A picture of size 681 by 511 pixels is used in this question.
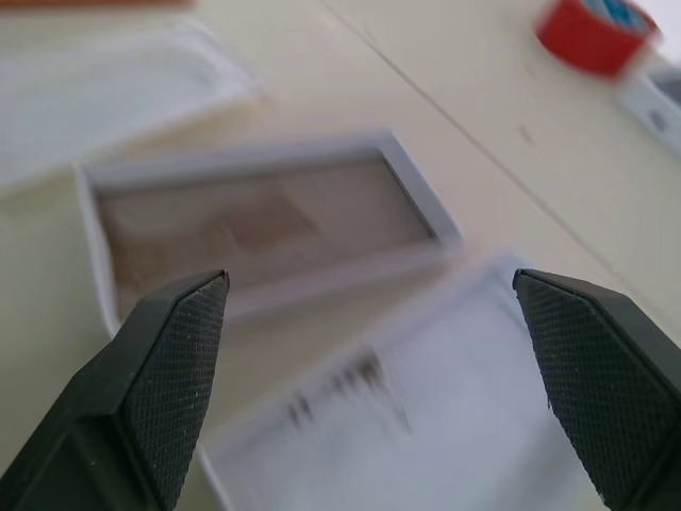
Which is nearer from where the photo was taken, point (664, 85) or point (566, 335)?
point (566, 335)

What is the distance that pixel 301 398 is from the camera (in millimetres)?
174

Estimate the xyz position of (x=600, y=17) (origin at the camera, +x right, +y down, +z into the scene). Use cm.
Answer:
(26.7, -23.9, 41.7)

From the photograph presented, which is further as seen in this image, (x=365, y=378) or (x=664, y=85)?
(x=664, y=85)

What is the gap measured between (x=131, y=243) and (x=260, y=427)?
0.326 ft

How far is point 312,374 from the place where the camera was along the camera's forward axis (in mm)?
181

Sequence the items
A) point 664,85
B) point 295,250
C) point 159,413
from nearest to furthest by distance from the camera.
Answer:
point 159,413 → point 295,250 → point 664,85

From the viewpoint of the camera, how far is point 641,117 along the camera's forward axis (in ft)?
1.32

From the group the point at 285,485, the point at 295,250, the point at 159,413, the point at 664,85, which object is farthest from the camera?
the point at 664,85

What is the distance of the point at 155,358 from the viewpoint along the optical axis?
2.52 inches

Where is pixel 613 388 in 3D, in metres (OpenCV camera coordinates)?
(0.045, 0.021, 0.067)

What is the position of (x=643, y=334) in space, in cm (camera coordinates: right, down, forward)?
(4.9, 1.3, 6.6)

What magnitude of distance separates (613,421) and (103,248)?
189 millimetres

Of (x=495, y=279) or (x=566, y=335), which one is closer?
(x=566, y=335)

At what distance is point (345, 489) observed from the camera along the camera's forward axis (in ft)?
0.52

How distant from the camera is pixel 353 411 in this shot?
17.6 centimetres

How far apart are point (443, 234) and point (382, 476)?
13.8 centimetres

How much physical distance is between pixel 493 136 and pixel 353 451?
254 mm

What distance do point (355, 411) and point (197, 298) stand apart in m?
0.12

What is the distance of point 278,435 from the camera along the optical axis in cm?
16.3

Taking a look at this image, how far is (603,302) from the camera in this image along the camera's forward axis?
73 millimetres

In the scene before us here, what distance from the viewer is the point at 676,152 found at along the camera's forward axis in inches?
14.99

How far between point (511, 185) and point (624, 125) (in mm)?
190
